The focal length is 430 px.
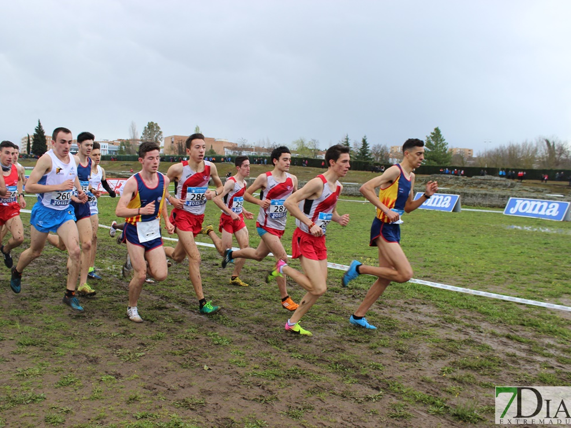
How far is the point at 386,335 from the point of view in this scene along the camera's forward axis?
560 centimetres

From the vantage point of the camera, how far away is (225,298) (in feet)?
22.8

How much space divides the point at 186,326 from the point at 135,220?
1.55 m

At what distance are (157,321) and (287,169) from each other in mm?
3054

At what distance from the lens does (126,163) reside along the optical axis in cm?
7284

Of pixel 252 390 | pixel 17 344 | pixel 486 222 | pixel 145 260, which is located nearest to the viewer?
pixel 252 390

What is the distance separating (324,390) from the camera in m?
4.08

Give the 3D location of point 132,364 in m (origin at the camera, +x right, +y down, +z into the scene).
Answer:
(-1.58, 1.56, 4.38)

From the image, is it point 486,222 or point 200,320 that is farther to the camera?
point 486,222

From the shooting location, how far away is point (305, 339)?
210 inches

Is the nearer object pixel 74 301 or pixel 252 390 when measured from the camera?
pixel 252 390

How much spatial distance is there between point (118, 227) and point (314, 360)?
18.3 ft

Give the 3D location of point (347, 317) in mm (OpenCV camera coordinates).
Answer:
(910, 1509, 6290)

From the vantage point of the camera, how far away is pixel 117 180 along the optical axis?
26.8 m

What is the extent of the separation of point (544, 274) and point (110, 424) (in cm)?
941

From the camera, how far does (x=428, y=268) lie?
9.67 m

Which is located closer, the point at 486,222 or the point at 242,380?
the point at 242,380

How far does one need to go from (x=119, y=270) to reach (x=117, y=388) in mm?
4986

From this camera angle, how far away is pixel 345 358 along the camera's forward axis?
15.8 feet

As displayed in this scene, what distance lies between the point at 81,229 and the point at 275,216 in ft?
9.94

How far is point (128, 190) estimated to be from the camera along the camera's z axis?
5.48 meters

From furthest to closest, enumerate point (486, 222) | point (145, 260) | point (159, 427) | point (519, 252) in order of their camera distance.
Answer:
point (486, 222) → point (519, 252) → point (145, 260) → point (159, 427)

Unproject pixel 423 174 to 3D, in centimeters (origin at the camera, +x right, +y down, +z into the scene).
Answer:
(1790, -506, 5617)
